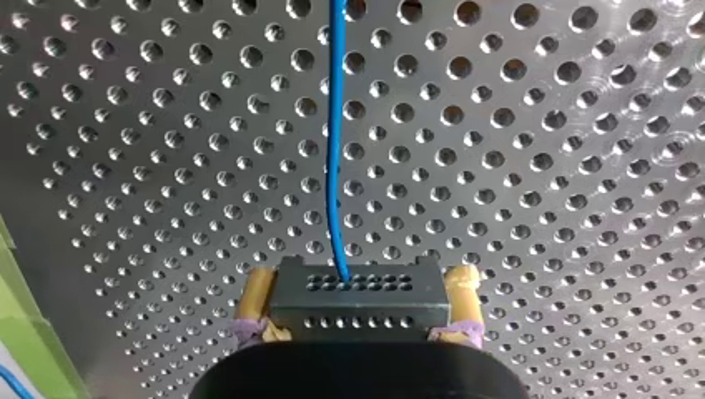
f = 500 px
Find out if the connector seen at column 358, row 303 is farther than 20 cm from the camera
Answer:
No.
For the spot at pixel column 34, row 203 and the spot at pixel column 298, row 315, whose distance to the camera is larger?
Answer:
The spot at pixel column 34, row 203.
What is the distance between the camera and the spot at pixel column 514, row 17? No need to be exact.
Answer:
18 cm.
